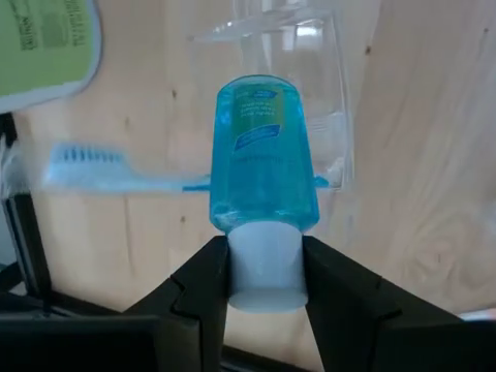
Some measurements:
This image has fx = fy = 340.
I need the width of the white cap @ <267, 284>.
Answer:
approx. 2.0 cm
